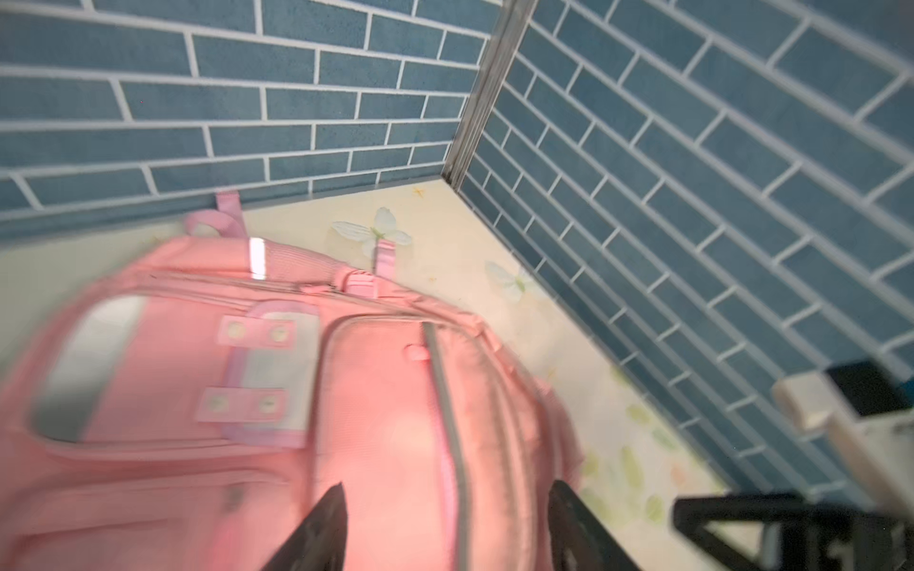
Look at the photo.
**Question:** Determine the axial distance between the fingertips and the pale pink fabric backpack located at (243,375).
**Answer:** It's 5.4 in.

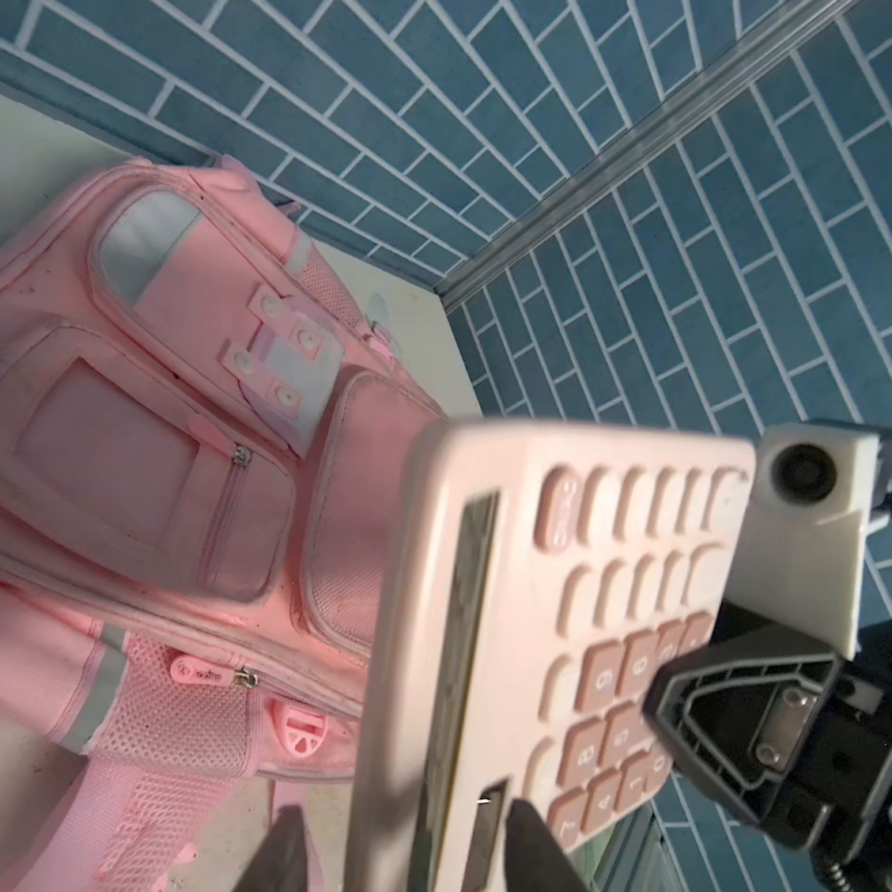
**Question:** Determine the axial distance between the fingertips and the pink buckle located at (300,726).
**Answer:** It's 5.7 in.

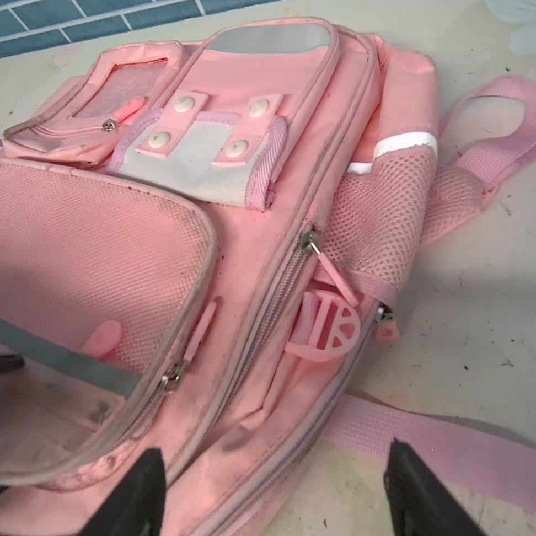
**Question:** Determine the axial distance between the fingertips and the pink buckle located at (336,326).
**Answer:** It's 2.9 in.

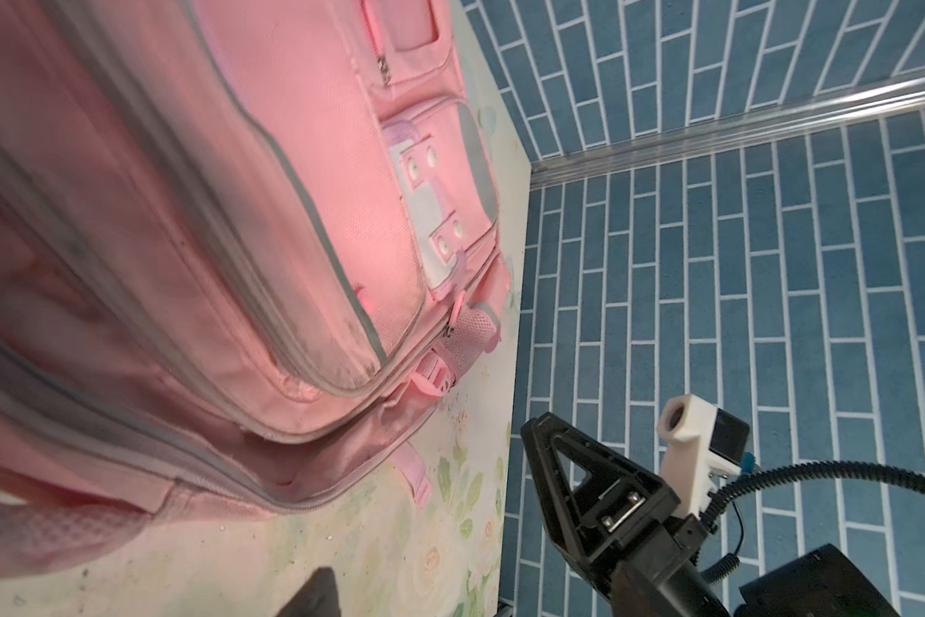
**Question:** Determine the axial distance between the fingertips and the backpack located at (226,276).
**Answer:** It's 3.3 in.

